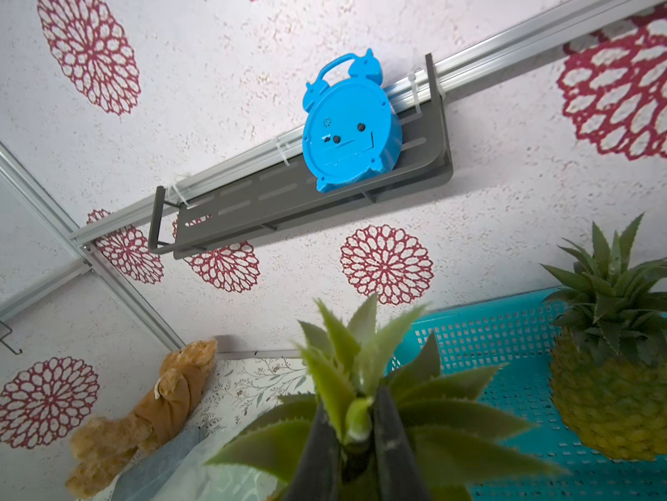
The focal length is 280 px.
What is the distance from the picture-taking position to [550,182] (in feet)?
1.095

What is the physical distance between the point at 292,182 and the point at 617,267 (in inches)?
14.38

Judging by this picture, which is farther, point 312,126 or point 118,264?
point 118,264

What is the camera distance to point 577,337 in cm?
25.8

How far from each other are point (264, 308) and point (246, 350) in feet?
0.676

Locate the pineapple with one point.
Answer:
[459, 418]

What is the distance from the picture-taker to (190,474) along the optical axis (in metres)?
0.564

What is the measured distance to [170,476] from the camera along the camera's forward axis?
0.562 m

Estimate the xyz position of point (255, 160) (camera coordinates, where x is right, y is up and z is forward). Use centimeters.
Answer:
(-11.7, 12.8, 43.5)

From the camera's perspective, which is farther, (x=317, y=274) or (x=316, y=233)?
(x=317, y=274)

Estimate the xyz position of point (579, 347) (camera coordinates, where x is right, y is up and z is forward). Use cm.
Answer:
(24.8, -9.1, 26.1)

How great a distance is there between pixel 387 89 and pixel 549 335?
0.396 m

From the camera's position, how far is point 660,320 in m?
0.215

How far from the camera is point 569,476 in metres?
0.300

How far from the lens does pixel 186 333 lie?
899mm

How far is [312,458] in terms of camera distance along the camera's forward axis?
67mm

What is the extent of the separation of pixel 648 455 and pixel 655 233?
0.240m

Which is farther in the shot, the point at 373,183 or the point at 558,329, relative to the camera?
the point at 558,329
